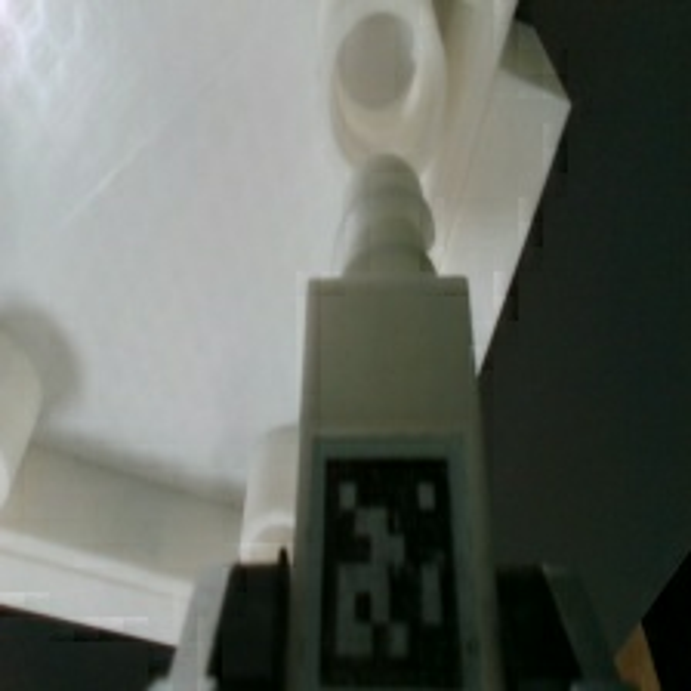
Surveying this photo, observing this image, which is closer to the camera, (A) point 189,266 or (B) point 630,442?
(A) point 189,266

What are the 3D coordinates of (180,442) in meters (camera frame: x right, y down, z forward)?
(-0.069, 0.023, 0.198)

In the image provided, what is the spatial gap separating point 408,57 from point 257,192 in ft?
0.18

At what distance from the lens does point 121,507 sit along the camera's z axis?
197 mm

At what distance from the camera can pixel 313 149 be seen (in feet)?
0.50

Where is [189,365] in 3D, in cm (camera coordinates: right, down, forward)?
(-6.0, 0.5, 18.3)

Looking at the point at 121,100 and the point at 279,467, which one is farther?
the point at 279,467

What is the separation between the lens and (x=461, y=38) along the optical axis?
0.12 m

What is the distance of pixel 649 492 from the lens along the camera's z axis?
0.22 m

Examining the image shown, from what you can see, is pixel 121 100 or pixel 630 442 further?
pixel 630 442

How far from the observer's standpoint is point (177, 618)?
20.0cm

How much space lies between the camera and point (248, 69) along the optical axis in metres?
0.14

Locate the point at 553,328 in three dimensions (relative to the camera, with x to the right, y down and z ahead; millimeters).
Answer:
(77, -2, 185)

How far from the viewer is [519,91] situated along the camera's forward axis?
0.406ft

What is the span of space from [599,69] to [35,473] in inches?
8.58

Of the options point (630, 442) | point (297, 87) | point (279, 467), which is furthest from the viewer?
point (630, 442)

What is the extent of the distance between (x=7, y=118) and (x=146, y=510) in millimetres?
95

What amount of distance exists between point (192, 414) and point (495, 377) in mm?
120

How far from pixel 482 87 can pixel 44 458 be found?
18.3 cm

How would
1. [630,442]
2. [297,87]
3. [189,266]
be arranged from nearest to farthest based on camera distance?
[297,87]
[189,266]
[630,442]

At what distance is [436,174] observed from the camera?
5.31 inches

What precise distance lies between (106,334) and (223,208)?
5.5 cm

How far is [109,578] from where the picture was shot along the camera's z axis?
0.19m
